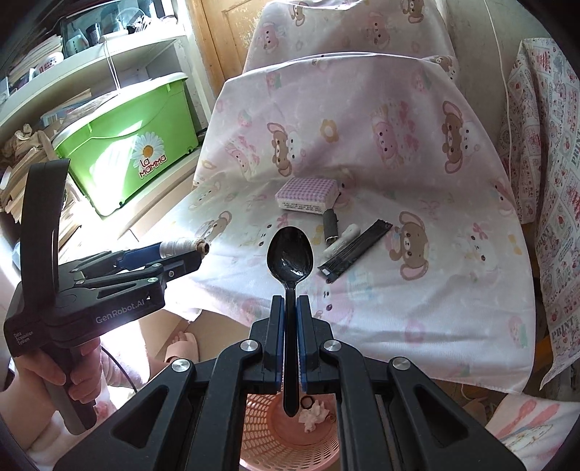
### Under 40 cm from the camera, pixel (388,293)? (Y/N)
Y

### Estimate the camera's range to pixel (367,327). In cm, please.
16.7 cm

### Estimate how far from the lens pixel (284,124) is. In cm, please.
30.4 cm

### Pixel (261,123): more than 14 cm from the lens or not? (Y/N)
Y

### From the camera's point of view, is pixel (266,280) more than 39 cm away? (Y/N)
N

### How far away does pixel (241,276) sit from the point where this was shot? In cm, please.
23.9 cm

### In this picture, how far from the camera is pixel (408,159)? In cm, please.
25.2 cm

### I'm wondering how far pixel (408,159) is from pixel (261,123). In cm, please.
22.6 cm

